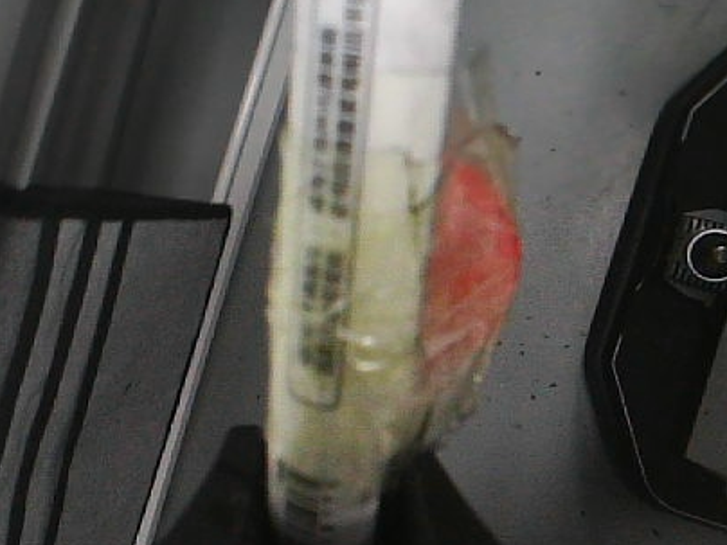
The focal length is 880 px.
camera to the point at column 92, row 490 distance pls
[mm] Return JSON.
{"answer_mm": 519}
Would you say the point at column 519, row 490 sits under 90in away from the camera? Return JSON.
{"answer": true}
